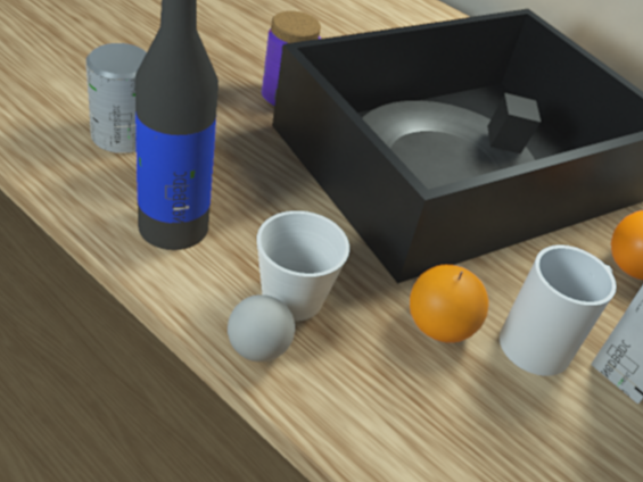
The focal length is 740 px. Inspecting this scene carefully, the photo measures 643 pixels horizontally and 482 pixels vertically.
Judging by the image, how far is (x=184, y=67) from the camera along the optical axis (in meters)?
0.65

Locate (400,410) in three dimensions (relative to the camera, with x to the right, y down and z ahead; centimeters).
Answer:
(7.2, 15.6, 68.3)

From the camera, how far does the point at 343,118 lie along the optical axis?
0.81 meters

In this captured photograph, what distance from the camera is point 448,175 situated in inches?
37.03

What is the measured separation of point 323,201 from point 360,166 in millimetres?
89

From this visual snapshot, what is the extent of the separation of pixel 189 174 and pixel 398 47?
0.39m

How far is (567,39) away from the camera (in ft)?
3.33

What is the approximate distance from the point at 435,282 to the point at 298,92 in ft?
1.01

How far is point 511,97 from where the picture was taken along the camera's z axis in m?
0.96

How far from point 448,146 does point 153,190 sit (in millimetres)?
429

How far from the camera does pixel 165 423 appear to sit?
5.198 feet

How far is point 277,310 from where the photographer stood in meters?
0.67

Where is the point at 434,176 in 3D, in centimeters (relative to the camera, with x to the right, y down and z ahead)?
(14.1, -8.1, 93.4)

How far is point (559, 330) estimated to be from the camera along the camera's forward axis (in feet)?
2.27

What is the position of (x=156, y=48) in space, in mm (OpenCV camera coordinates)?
(-144, -168, 645)

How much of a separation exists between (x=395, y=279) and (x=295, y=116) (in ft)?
0.81

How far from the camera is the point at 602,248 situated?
2.936 feet

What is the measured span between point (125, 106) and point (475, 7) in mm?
772
